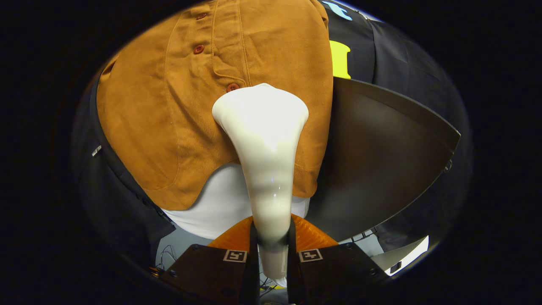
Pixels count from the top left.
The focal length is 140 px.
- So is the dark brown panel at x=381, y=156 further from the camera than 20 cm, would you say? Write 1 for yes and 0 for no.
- 0
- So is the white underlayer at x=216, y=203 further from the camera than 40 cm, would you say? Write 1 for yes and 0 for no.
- 0
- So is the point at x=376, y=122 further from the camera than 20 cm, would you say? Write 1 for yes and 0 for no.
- 0
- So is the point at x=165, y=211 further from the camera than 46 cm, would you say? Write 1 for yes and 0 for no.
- 0
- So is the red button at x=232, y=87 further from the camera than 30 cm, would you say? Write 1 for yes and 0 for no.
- 0
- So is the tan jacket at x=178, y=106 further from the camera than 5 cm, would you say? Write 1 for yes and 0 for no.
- 1
